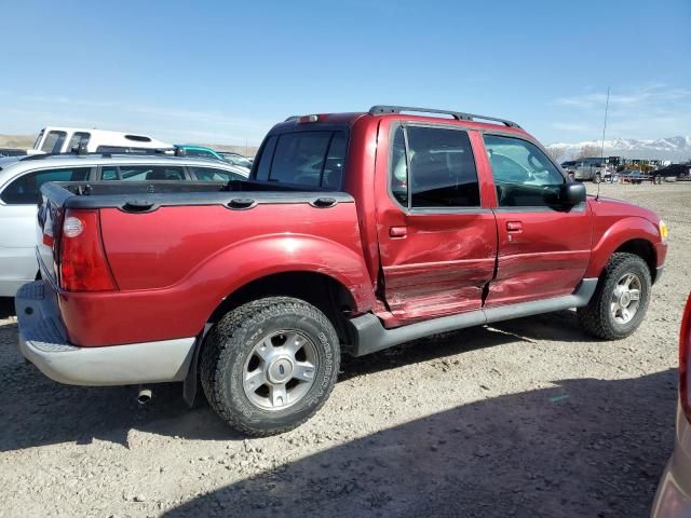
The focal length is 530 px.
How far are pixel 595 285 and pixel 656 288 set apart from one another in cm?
286

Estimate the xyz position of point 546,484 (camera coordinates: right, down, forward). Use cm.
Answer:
(102, 114, 266)

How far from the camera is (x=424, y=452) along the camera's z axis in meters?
2.94

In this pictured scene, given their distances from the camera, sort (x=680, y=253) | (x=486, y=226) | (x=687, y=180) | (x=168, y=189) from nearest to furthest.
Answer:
(x=486, y=226) < (x=168, y=189) < (x=680, y=253) < (x=687, y=180)

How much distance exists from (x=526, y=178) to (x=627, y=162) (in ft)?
207

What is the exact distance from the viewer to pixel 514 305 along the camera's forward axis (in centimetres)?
410

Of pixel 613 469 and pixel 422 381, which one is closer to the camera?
pixel 613 469

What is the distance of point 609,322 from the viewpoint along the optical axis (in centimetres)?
462

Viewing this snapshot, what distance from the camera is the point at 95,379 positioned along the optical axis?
264 cm

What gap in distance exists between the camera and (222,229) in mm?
2762

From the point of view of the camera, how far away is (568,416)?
3.36m

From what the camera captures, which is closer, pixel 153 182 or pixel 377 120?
pixel 377 120

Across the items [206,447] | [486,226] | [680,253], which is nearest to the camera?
[206,447]

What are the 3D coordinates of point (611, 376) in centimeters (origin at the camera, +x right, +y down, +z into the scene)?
(201, 89, 398)

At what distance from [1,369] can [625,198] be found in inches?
953

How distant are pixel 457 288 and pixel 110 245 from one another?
2.31 meters

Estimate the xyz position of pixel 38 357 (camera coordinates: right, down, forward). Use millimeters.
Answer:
(-1519, 489, 2605)

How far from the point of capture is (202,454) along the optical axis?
115 inches

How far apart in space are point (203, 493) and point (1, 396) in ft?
6.28

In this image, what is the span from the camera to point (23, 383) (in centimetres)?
376

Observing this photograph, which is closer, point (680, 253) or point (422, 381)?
point (422, 381)

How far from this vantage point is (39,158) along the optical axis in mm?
5344

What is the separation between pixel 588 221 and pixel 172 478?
143 inches
